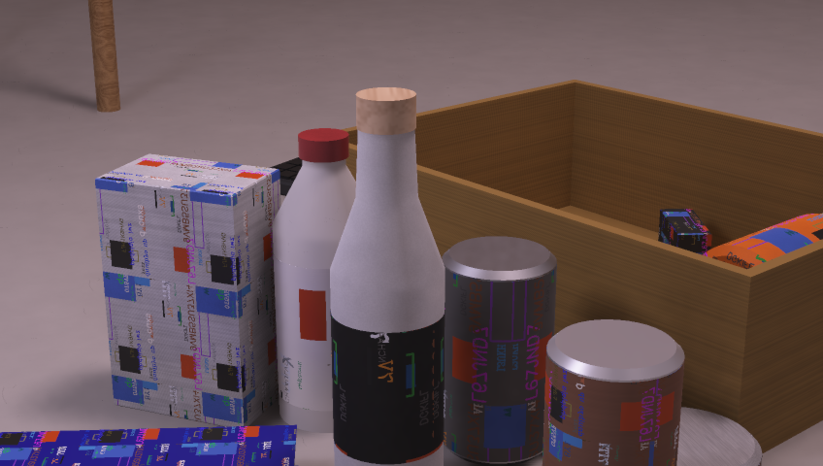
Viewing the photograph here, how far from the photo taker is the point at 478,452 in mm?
752

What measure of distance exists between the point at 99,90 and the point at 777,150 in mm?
858

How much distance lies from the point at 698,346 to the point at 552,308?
89 mm

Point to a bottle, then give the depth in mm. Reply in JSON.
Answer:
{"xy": [387, 301], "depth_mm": 649}

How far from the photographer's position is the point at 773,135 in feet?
3.366

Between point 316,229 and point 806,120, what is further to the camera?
point 806,120

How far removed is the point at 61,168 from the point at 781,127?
727mm

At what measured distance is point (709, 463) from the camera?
0.690 m

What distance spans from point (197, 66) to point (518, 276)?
118.3cm

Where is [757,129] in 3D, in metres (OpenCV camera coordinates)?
(0.276, -0.083, 1.036)

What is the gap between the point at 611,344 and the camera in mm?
624

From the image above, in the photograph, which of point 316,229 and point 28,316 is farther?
point 28,316

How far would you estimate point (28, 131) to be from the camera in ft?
4.857

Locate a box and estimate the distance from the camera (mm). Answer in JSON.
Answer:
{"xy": [190, 286], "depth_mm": 780}

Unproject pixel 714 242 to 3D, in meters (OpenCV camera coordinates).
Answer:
(0.256, 0.008, 1.093)

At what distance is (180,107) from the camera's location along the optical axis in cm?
158.9

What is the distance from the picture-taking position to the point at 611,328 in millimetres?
642

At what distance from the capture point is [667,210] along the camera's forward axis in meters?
1.070

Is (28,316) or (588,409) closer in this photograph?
(588,409)
